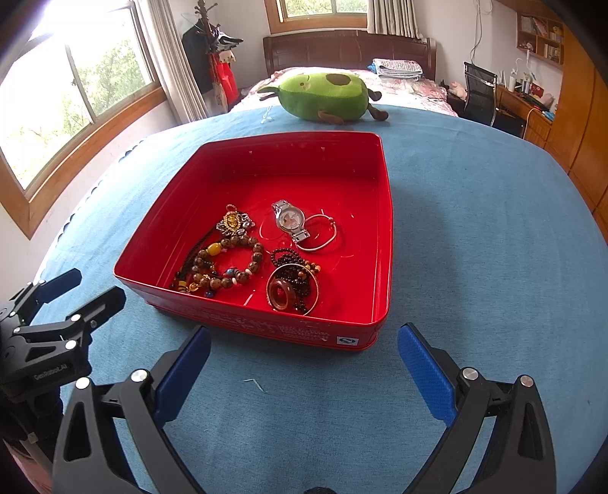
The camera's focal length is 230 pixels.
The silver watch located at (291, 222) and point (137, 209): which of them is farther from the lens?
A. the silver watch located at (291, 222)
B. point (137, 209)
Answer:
B
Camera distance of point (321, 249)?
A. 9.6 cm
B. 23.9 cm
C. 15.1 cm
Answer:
B
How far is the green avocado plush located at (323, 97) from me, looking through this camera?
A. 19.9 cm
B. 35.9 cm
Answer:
B
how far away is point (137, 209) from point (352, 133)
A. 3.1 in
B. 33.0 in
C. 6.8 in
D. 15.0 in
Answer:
D
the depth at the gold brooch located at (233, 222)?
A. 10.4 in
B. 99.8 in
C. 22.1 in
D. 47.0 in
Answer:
A
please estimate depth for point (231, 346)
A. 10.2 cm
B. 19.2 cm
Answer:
B
